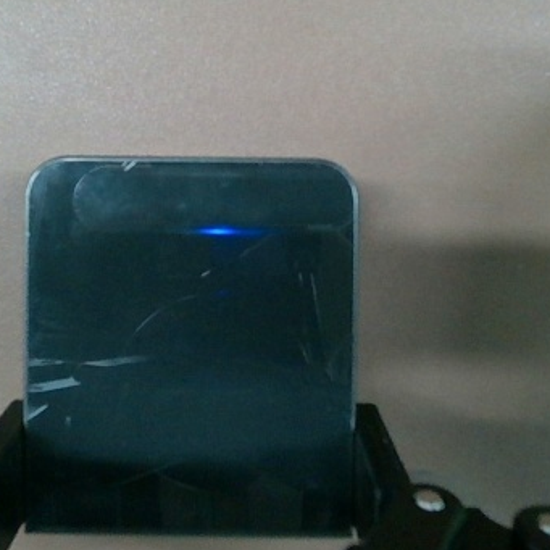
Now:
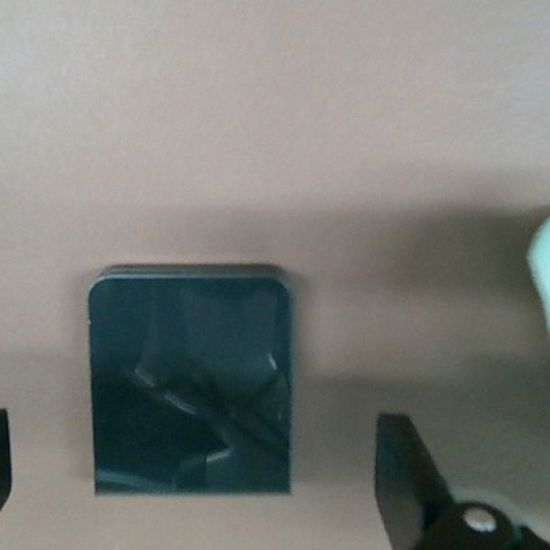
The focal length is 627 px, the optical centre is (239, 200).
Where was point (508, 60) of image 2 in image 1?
out of view
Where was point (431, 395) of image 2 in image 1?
[543, 371]
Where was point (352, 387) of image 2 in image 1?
[433, 360]
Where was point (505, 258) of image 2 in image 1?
out of view
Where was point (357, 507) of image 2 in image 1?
hidden
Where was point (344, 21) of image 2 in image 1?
out of view
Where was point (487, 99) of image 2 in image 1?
out of view
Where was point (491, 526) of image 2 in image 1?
on the gripper
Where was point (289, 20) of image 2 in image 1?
out of view
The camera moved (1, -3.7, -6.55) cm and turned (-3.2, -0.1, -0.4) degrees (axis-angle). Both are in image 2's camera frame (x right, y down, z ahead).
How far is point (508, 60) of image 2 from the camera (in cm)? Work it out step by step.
In image 1: out of view, so can't triangulate
Depth ≈ 22.4 cm
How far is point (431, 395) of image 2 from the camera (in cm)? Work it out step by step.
In image 1: (543, 371)
Lens distortion: small
With the camera's turn undone = (543, 371) rotated by (3.2, 0.1, 0.4) degrees = (539, 336)
Disparity in x = 539 - 431 = 108 px
Pixels from centre = 539 - 239 = 300 px
Depth = (focal length · move right - pixels from centre · move ahead) / disparity = (627 · 1 - 300 · (-6.55)) / 108 = (627 - (-1965)) / 108 = 2592 / 108 = 24.0 cm
